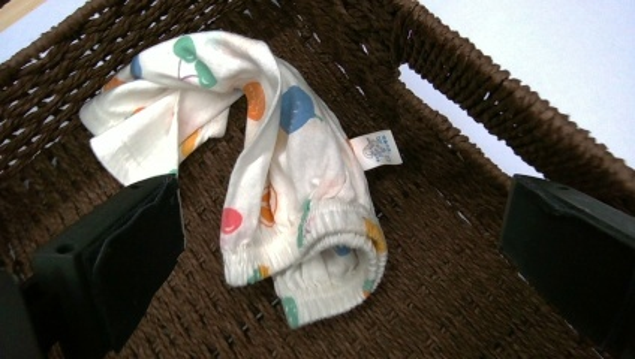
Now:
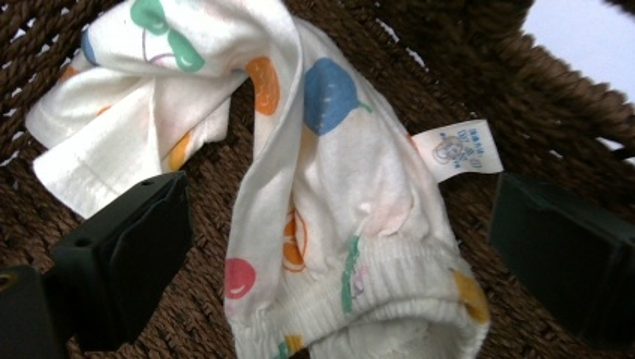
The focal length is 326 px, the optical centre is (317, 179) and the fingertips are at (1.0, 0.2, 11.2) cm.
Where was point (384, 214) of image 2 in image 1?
[327, 185]
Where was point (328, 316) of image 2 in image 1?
[288, 254]
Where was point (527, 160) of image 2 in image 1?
[422, 159]
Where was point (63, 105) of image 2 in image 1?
[112, 103]
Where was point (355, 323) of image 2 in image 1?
[305, 258]
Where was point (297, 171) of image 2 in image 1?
[273, 157]
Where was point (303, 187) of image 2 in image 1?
[276, 168]
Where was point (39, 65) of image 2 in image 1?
[94, 74]
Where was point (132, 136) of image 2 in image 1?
[158, 129]
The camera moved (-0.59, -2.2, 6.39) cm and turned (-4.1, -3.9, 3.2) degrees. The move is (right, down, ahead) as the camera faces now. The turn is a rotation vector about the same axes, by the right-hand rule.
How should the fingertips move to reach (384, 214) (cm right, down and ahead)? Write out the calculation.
Match in image 1: (327, 185)
Lens distortion: small
Without the rotation = (327, 185) rotated by (4.1, 3.9, -3.2) degrees = (349, 160)
Parallax in y = 160 - 214 = -54 px
Pixels from centre = 160 - 179 = -19 px
Depth = (focal length * move down - pixels from centre * move ahead) / parallax = (326 * (-2.2) - (-19) * 6.39) / (-54) = (-717.2 - (-121.41)) / (-54) = -595.79 / (-54) = 11.0 cm
Right of the camera = (x - centre x) * depth / focal length = (384 - 317) * 11.0 / 326 = 2.3 cm
Down from the camera = (y - centre y) * depth / focal length = (214 - 179) * 11.0 / 326 = 1.2 cm
Offset = (right, down, depth) - fingertips = (2.3, 1.2, 11.0) - (1.0, 0.2, 11.2) = (1.3, 1.0, -0.2) cm
Between the fingers? yes
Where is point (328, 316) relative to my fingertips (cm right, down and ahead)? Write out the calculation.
Match in image 1: (288, 254)
Lens distortion: small
Without the rotation = (288, 254) rotated by (4.1, 3.9, -3.2) degrees = (314, 230)
Parallax in y = 230 - 316 = -86 px
Pixels from centre = 230 - 179 = 51 px
Depth = (focal length * move down - pixels from centre * move ahead) / parallax = (326 * (-2.2) - 51 * 6.39) / (-86) = (-717.2 - 325.89) / (-86) = -1043.09 / (-86) = 12.1 cm
Right of the camera = (x - centre x) * depth / focal length = (328 - 317) * 12.1 / 326 = 0.4 cm
Down from the camera = (y - centre y) * depth / focal length = (316 - 179) * 12.1 / 326 = 5.1 cm
Offset = (right, down, depth) - fingertips = (0.4, 5.1, 12.1) - (1.0, 0.2, 11.2) = (-0.6, 4.9, 0.9) cm
Between the fingers? no
